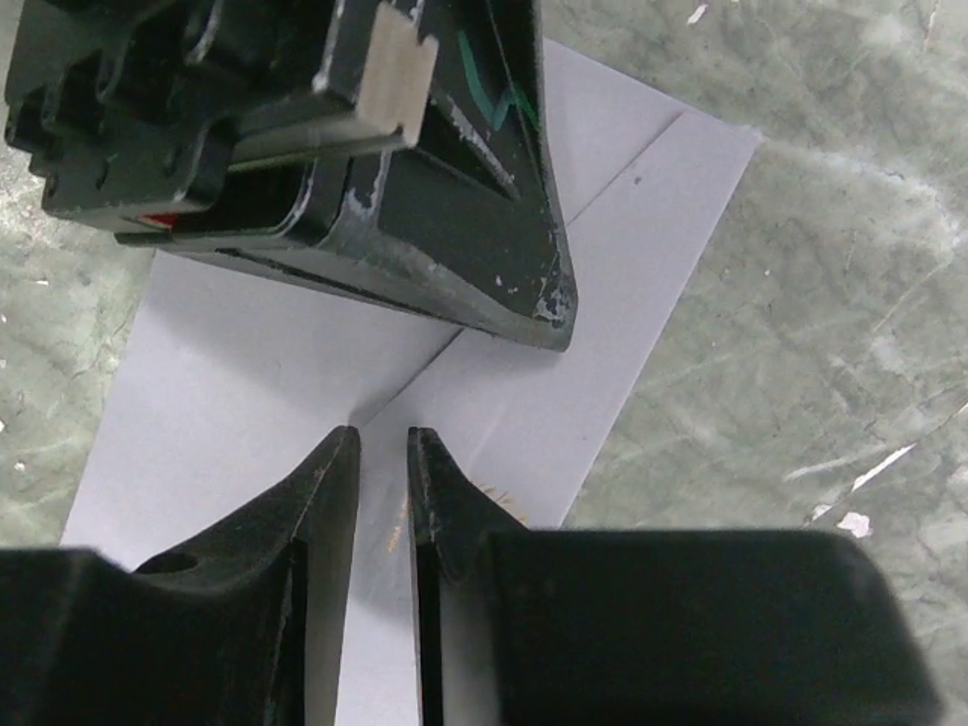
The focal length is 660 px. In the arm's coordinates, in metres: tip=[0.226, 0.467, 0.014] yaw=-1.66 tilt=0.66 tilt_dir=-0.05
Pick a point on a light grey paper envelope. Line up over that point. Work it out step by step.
Light grey paper envelope: pixel (265, 362)
Where the gripper would land: (384, 435)
Error right in the image ~ -0.027 m
Error up in the image ~ 0.018 m
Image right, in the arm's axes = (cos(yaw), sin(yaw)) = (cos(-1.66), sin(-1.66)) = (-0.089, -0.996)
Image up, in the arm's axes = (-sin(yaw), cos(yaw)) = (0.996, -0.089)
Move = error right * image right + error up * image up = -0.027 * (-0.089, -0.996) + 0.018 * (0.996, -0.089) = (0.020, 0.025) m
New position = tip + move = (0.226, 0.467) + (0.020, 0.025) = (0.246, 0.492) m
Distance to move = sqrt(0.020**2 + 0.025**2) = 0.032 m
Lined up before the move (within 0.02 m)? 0.032 >= 0.02, so no
